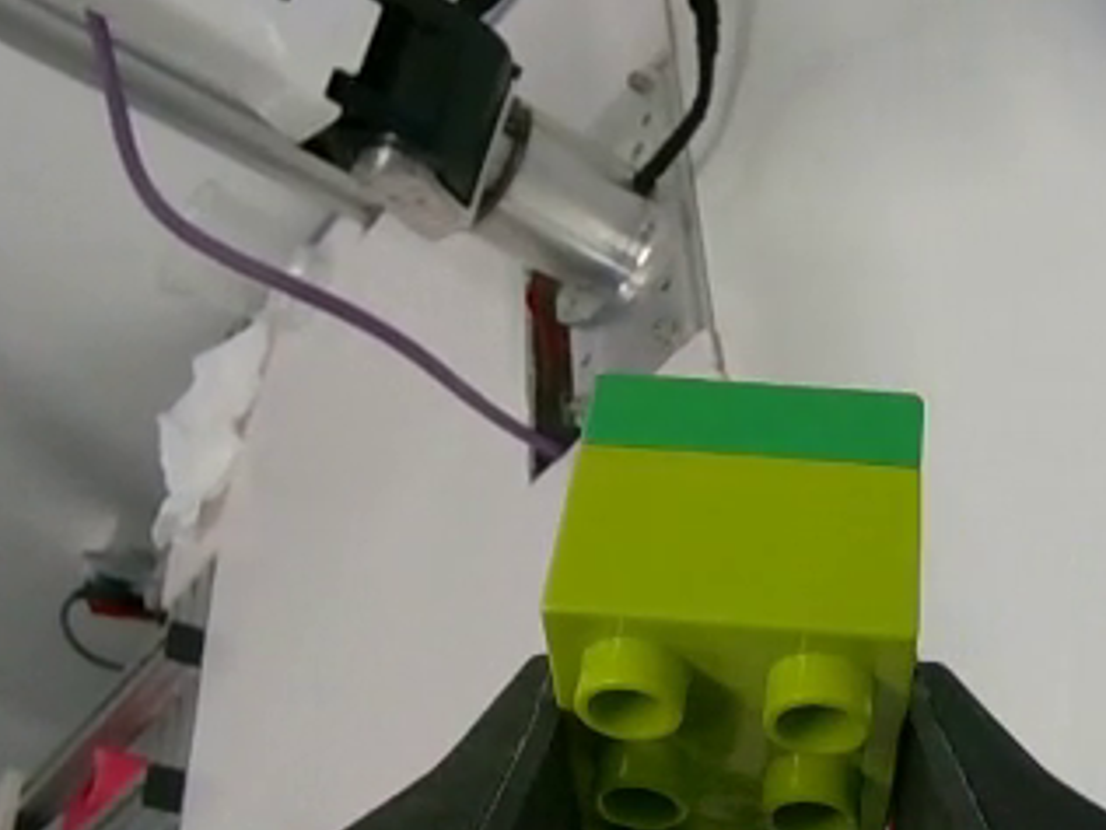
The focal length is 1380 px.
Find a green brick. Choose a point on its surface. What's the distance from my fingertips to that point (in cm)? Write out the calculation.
Where the fingertips would meet: pixel (734, 704), depth ≈ 14.9 cm
Green brick: pixel (740, 418), depth ≈ 12.7 cm
Ahead = object depth − fingertip depth = 12.7 − 14.9 = -2.2 cm
Right of the fingertips ≈ 0.1 cm
Down from the fingertips ≈ -2.9 cm
Straight-line distance = √(ahead² + right² + down²) = √((-2.2)² + 0.1² + (-2.9)²) = 3.6 cm
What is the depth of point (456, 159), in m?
0.572
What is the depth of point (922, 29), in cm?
55.5
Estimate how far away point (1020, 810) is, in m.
0.101
